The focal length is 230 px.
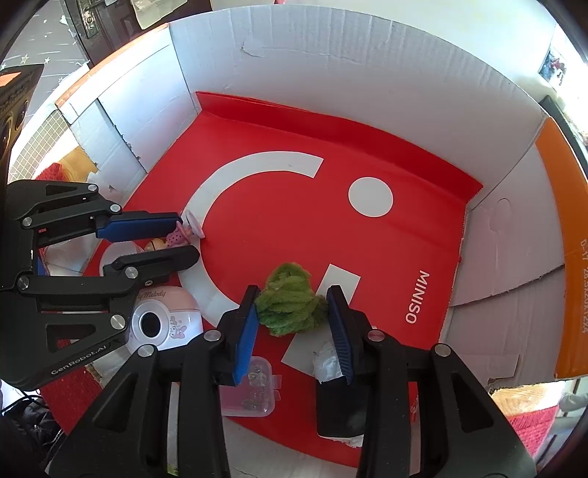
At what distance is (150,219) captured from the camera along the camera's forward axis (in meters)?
0.136
